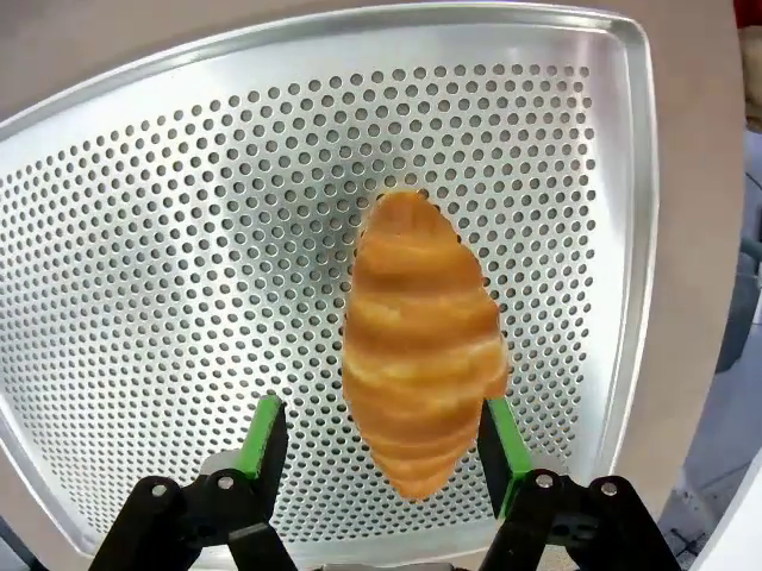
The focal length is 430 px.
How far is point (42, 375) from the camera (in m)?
0.19
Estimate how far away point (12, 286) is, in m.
0.17
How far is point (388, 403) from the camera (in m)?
0.15
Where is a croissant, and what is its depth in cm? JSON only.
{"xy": [417, 345], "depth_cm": 14.9}
